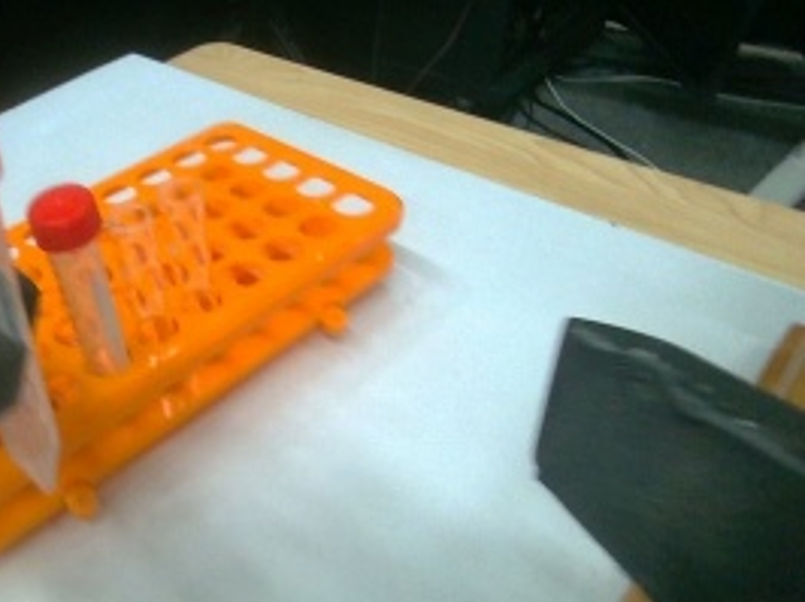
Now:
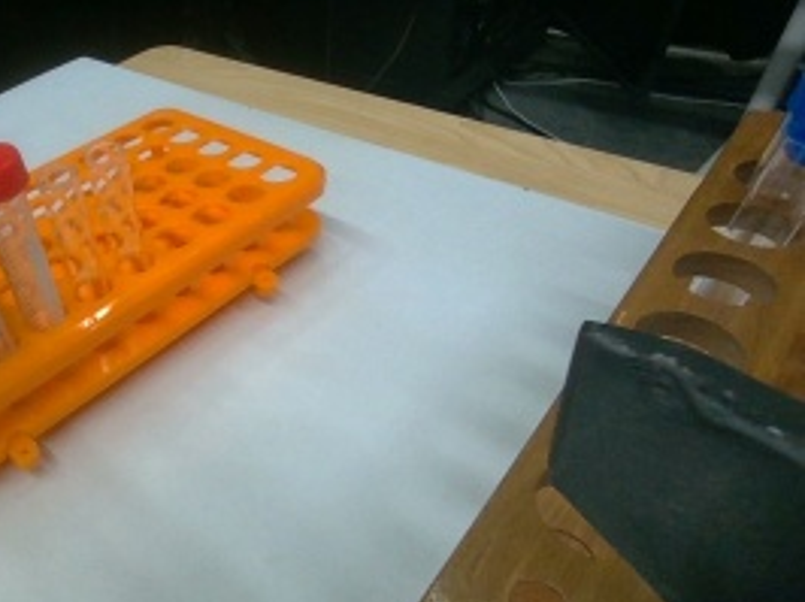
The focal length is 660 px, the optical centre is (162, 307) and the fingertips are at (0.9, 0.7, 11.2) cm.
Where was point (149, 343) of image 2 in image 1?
[213, 385]
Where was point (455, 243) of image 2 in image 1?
[537, 283]
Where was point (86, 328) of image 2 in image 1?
[150, 373]
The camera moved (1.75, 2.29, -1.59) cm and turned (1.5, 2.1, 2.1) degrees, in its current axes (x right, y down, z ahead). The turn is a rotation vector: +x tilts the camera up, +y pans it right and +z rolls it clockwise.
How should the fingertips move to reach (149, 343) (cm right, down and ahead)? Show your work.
Match in image 1: (213, 385)
Lens distortion: small
With the camera's turn undone = (213, 385) rotated by (-1.5, -2.1, -2.1) degrees = (192, 401)
Shift in y = 401 - 343 = 58 px
Pixels from centre = 401 - 307 = 94 px
Depth = (focal length * move down - pixels from centre * move ahead) / shift = (660 * 2.29 - 94 * (-1.59)) / 58 = (1511.4 - (-149.46)) / 58 = 1660.86 / 58 = 28.6 cm
Right of the camera = (x - centre x) * depth / focal length = (149 - 162) * 28.6 / 660 = -0.6 cm
Down from the camera = (y - centre y) * depth / focal length = (343 - 307) * 28.6 / 660 = 1.6 cm
Offset = (right, down, depth) - fingertips = (-0.6, 1.6, 28.6) - (0.9, 0.7, 11.2) = (-1.5, 0.9, 17.4) cm
Between the fingers? no
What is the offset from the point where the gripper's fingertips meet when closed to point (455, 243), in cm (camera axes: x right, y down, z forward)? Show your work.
Match in image 1: (537, 283)
Lens distortion: small
With the camera's turn undone = (537, 283) rotated by (-1.5, -2.1, -2.1) degrees = (505, 288)
Shift in x = 505 - 455 = 50 px
Pixels from centre = 505 - 162 = 343 px
Depth = (focal length * move right - pixels from centre * move ahead) / shift = (660 * 1.75 - 343 * (-1.59)) / 50 = (1155 - (-545.37)) / 50 = 1700.37 / 50 = 34.0 cm
Right of the camera = (x - centre x) * depth / focal length = (455 - 162) * 34.0 / 660 = 15.1 cm
Down from the camera = (y - centre y) * depth / focal length = (243 - 307) * 34.0 / 660 = -3.3 cm
Offset = (right, down, depth) - fingertips = (15.1, -3.3, 34.0) - (0.9, 0.7, 11.2) = (14.2, -4.0, 22.8) cm
Between the fingers? no
